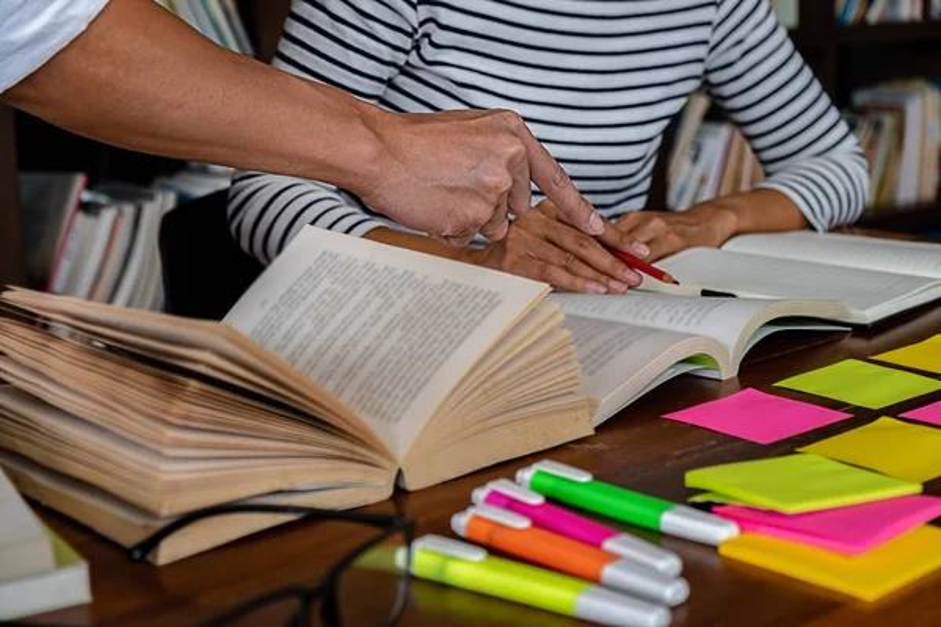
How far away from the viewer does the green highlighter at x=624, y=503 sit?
Approximately 87.3 centimetres
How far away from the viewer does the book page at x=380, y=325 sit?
Approximately 99.3 centimetres
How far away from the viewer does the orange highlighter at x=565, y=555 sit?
Approximately 81.6 centimetres
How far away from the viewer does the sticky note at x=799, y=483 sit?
Approximately 88.7 centimetres
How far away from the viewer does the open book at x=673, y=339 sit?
Approximately 107.3 centimetres
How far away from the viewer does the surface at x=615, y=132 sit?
Approximately 150.2 centimetres
